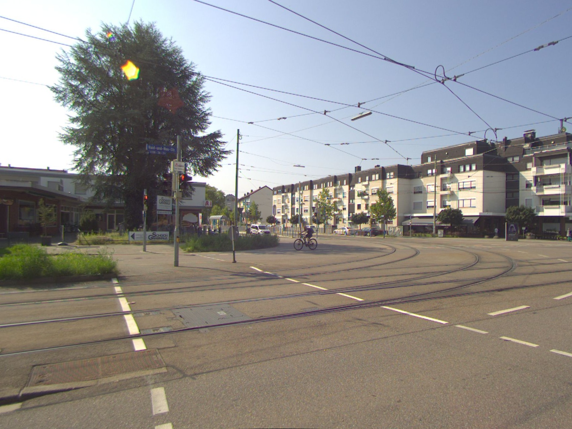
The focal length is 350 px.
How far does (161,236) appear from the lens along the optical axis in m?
24.9

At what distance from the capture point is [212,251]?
19450 mm

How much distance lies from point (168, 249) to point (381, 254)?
12.2 meters

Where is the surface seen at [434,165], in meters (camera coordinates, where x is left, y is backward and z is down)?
(-25.63, -61.12, -8.16)

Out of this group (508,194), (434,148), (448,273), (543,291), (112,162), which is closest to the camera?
(543,291)

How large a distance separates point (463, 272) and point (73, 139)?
28.9 meters

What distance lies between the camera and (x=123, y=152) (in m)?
31.1

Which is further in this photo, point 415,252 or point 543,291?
point 415,252

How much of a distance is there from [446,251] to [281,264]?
11663mm

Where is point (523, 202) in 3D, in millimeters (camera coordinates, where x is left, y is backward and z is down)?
(-36708, -54758, -1758)

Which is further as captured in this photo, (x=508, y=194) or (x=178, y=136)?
(x=508, y=194)

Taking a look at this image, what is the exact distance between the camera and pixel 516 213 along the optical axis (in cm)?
5008

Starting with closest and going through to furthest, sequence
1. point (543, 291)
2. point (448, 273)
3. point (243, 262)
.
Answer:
1. point (543, 291)
2. point (448, 273)
3. point (243, 262)

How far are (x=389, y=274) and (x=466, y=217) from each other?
49.2 m

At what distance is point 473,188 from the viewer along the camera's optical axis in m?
55.6

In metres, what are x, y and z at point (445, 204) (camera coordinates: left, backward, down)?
(-26.62, -58.77, -1.62)

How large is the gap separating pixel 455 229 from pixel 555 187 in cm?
1407

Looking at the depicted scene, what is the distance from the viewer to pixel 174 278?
9.58 meters

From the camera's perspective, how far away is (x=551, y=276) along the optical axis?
10996mm

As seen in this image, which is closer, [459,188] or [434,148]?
[459,188]

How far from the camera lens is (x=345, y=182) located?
77.4 metres

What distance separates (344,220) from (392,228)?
722 inches

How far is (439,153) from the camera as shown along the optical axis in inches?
2535
